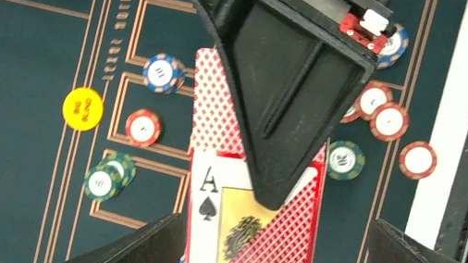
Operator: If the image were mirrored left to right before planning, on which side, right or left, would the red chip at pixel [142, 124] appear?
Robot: right
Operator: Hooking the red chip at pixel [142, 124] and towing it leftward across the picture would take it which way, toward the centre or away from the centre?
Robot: away from the centre
